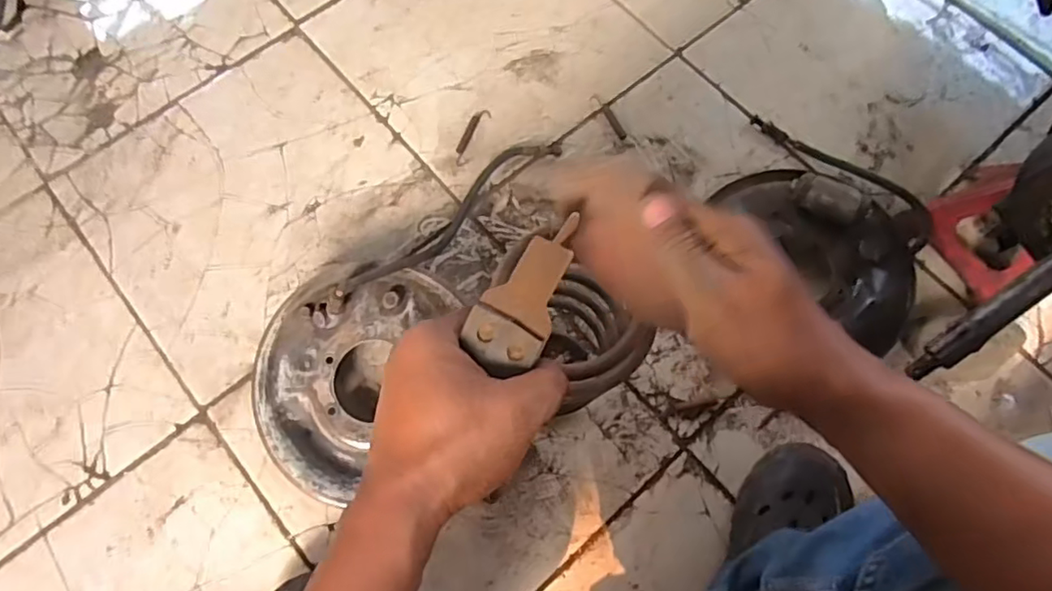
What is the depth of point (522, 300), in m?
0.282
